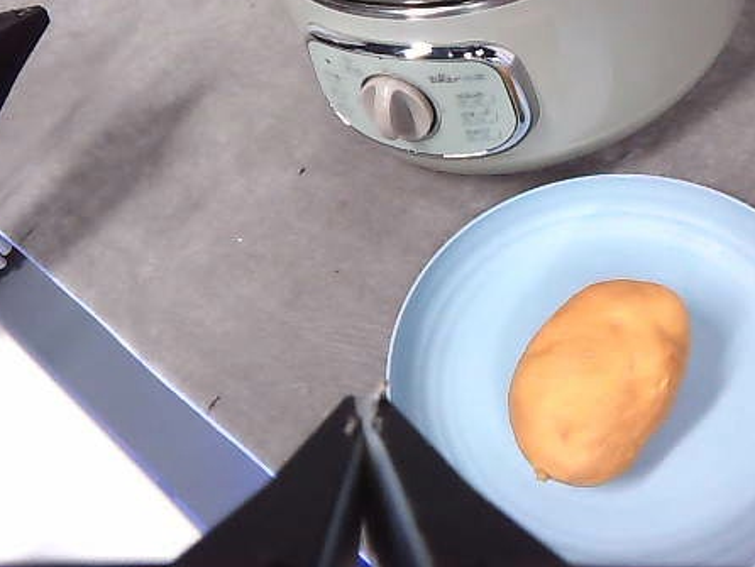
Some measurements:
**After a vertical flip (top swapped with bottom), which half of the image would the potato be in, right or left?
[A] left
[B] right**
B

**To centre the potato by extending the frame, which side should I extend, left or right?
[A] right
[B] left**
A

